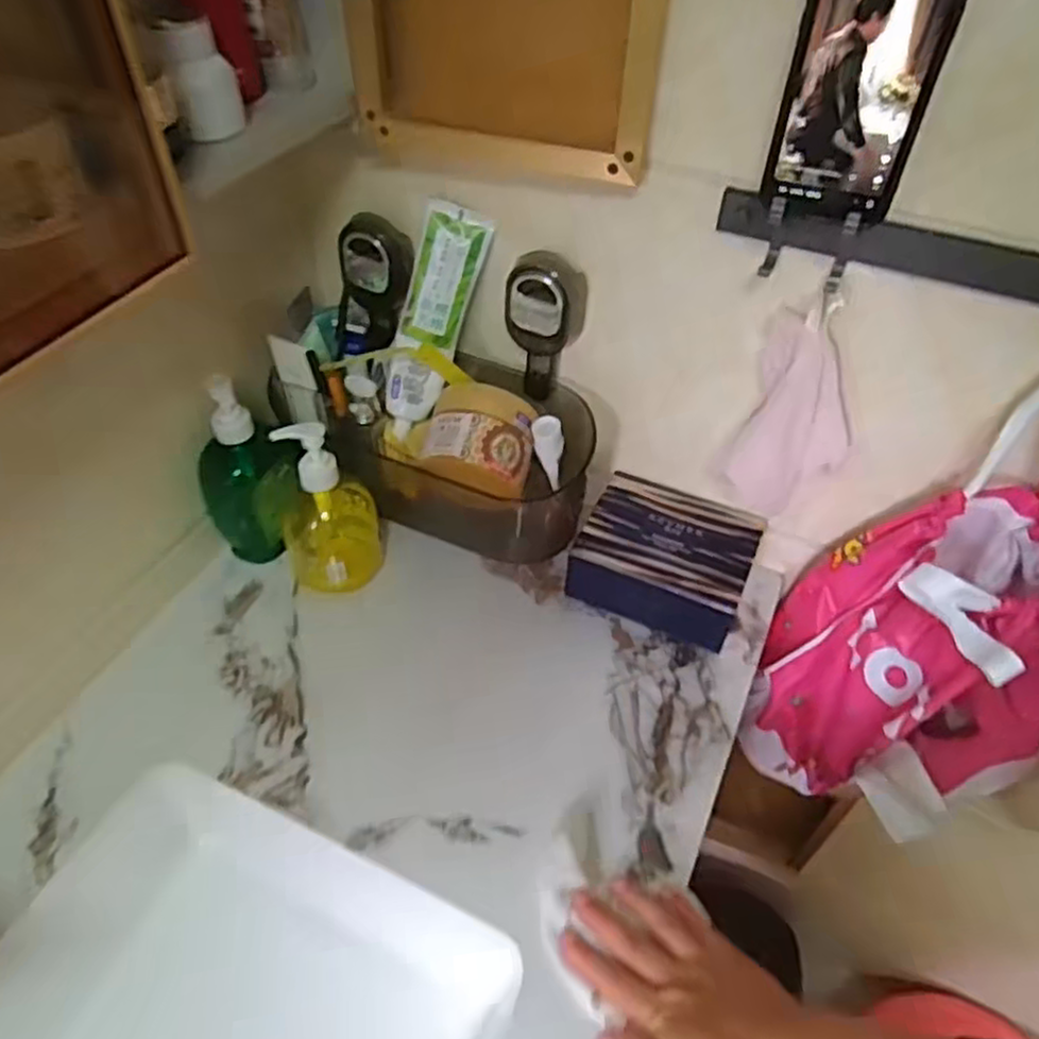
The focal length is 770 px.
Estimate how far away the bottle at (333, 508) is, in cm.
68.0
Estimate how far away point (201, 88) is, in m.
0.453
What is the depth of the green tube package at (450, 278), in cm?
64.9
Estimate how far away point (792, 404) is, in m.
0.570
